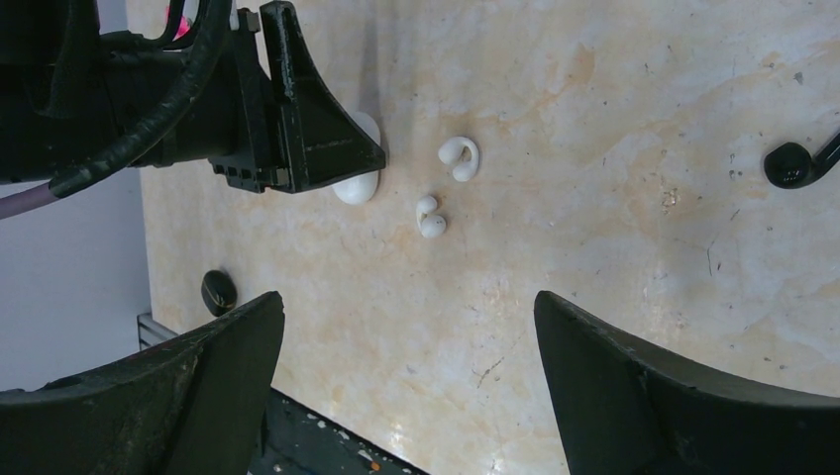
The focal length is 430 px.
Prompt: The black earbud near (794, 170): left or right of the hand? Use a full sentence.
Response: Horizontally, the black earbud near (794, 170) is offset from the gripper to the right.

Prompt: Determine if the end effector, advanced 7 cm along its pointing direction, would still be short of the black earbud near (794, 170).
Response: No.

